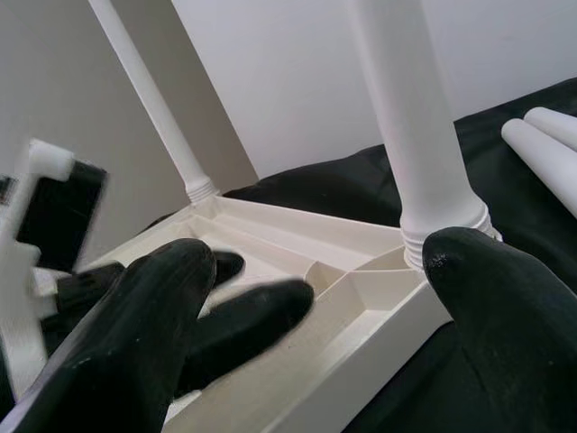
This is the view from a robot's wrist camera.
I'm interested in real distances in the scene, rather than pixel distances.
### Between the spot at pixel column 292, row 134 and the spot at pixel column 520, row 70, how far is it?
34.0 cm

### How far is the spot at pixel column 373, row 401 from me, looking through this camera?
17.2 cm

### Measure how far the spot at pixel column 200, row 272 and the spot at pixel column 344, row 325 are from each other.
13.4 cm

